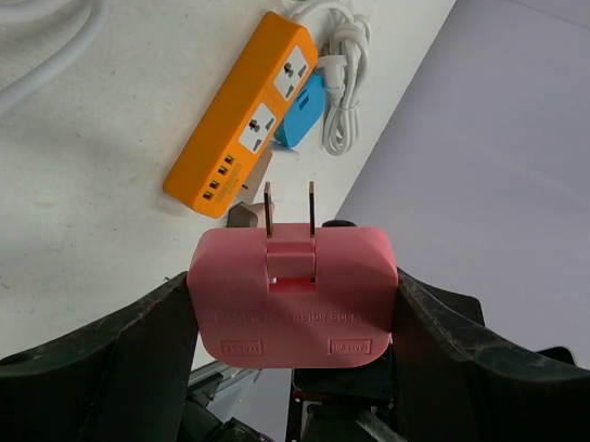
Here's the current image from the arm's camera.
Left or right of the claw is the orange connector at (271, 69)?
left
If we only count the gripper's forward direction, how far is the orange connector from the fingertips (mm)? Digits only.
204
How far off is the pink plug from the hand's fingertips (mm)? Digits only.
17
